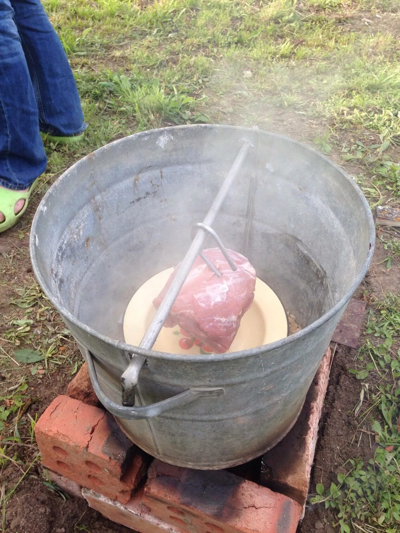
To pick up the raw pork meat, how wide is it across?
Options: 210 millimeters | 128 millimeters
128 millimeters
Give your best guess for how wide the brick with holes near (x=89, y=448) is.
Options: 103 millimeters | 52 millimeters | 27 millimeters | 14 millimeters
103 millimeters
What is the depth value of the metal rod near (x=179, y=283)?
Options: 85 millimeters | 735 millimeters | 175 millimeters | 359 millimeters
735 millimeters
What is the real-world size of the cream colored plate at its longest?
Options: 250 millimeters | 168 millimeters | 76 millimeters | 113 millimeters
250 millimeters
